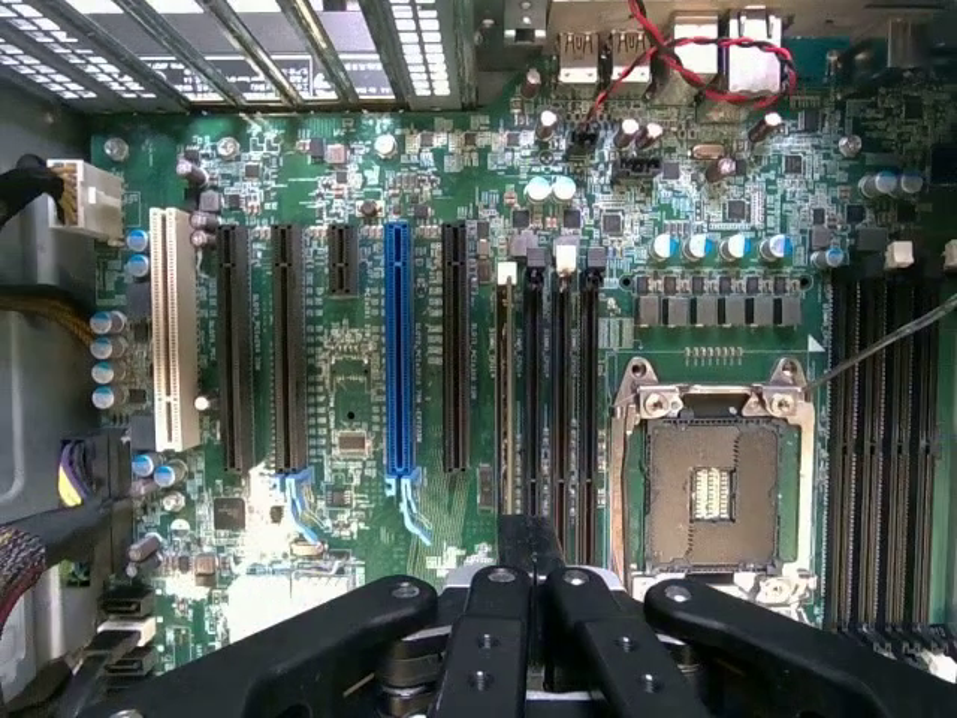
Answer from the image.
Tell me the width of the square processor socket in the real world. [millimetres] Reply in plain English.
About 48 millimetres across.
